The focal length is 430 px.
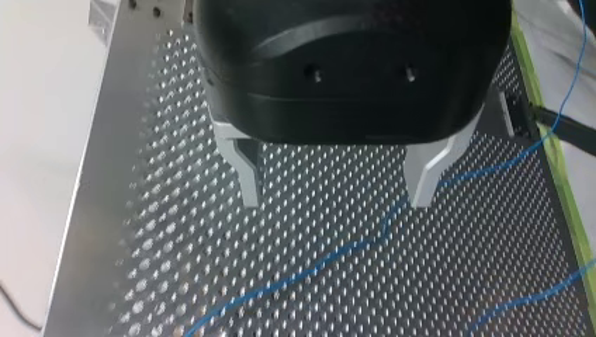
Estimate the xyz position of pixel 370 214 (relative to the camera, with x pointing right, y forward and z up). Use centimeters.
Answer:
(9.2, 58.0, -4.4)

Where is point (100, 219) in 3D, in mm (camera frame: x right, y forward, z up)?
(-198, 419, -37)

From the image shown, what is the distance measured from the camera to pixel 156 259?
0.429 m

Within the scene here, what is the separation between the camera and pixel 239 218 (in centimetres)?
48.8

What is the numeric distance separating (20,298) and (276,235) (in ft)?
0.832

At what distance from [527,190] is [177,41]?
2.088 feet

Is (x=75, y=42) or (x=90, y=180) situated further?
(x=75, y=42)

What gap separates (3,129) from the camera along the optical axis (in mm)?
421

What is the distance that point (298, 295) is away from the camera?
0.485 metres

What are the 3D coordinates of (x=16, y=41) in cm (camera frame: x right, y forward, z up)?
(-31.0, 46.1, 15.2)

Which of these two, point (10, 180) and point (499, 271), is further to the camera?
point (499, 271)

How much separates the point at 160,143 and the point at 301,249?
202mm

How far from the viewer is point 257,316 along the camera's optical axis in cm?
45.4

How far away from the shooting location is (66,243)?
15.65 inches

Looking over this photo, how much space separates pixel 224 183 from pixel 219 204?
0.027 metres

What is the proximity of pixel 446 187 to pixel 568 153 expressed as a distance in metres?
0.396

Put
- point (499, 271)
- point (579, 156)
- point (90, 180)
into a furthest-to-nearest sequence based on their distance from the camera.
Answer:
1. point (579, 156)
2. point (499, 271)
3. point (90, 180)

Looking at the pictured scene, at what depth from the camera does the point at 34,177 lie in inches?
16.41

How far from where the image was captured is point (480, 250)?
0.653 meters

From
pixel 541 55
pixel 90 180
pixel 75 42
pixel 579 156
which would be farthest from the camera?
pixel 541 55

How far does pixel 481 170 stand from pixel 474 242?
0.141 meters

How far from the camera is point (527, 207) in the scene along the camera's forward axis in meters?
0.750

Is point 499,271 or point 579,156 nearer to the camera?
point 499,271
